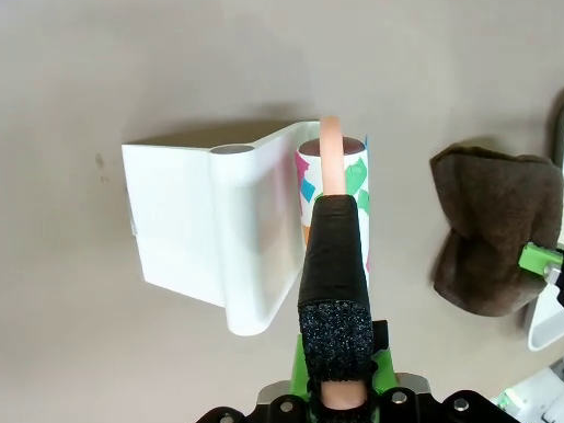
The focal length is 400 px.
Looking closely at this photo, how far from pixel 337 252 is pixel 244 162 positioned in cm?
8.0

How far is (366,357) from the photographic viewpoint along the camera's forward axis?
4.12 inches

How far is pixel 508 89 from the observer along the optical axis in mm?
332

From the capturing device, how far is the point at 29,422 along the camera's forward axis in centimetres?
29.0

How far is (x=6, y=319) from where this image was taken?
25.8cm

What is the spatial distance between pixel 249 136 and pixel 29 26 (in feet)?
0.577

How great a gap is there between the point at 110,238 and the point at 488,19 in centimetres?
37.1

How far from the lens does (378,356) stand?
4.80 inches

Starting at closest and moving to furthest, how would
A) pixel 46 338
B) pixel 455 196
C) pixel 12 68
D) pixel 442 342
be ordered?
1. pixel 12 68
2. pixel 46 338
3. pixel 455 196
4. pixel 442 342

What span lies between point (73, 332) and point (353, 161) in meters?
0.251

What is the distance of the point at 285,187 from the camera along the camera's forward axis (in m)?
0.231

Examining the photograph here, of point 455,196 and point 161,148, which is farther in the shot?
point 455,196

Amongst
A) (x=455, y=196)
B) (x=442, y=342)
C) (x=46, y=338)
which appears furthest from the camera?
(x=442, y=342)

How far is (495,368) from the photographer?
18.81 inches

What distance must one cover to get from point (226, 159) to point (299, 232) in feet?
0.297

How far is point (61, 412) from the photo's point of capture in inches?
11.75

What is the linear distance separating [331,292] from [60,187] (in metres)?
0.221

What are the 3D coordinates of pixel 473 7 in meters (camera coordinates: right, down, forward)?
(0.168, -0.186, 0.294)

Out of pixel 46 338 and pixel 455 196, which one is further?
pixel 455 196

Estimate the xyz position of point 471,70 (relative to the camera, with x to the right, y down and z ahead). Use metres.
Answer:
(0.168, -0.128, 0.314)

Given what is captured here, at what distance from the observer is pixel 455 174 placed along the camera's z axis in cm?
32.8

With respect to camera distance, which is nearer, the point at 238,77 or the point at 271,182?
the point at 271,182

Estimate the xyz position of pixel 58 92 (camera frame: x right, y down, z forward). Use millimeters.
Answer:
(-148, -79, 226)
